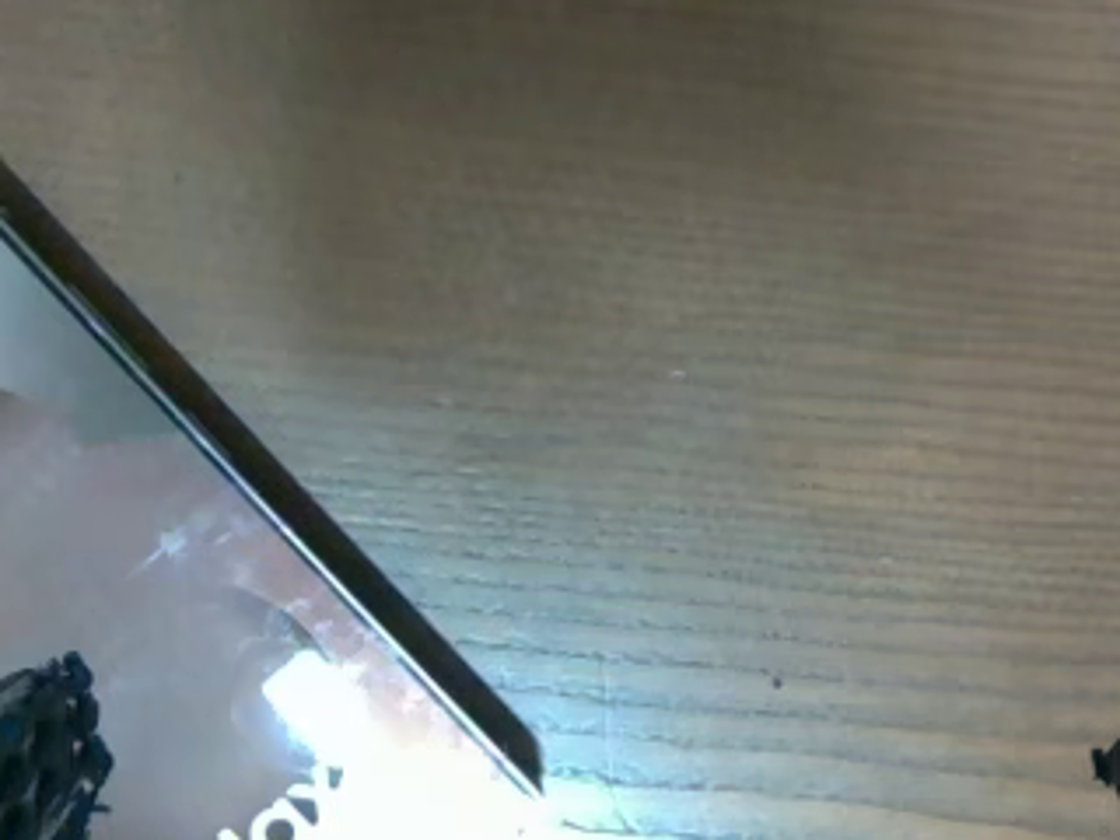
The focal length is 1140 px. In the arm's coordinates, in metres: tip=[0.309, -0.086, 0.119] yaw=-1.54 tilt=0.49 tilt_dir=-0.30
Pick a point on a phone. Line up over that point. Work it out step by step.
Phone: at (33, 554)
Spot straight below the gripper: (514, 519)
Gap right in the image: about -0.086 m
Gap up in the image: about -0.003 m
Image right, in the arm's axes = (cos(yaw), sin(yaw)) = (cos(-1.54), sin(-1.54)) = (0.031, -1.000)
Image up, in the arm's axes = (-sin(yaw), cos(yaw)) = (1.000, 0.031)
Move = gap right * image right + gap up * image up = -0.086 * (0.031, -1.000) + (-0.003) * (1.000, 0.031) = (-0.006, 0.086) m
Target = tip + move = (0.309, -0.086) + (-0.006, 0.086) = (0.303, 0.000) m
Length of the move = sqrt((-0.006)^2 + 0.086^2) = 0.086 m
Lined up to begin with (within 0.02 m)? 0.086 >= 0.02, so no
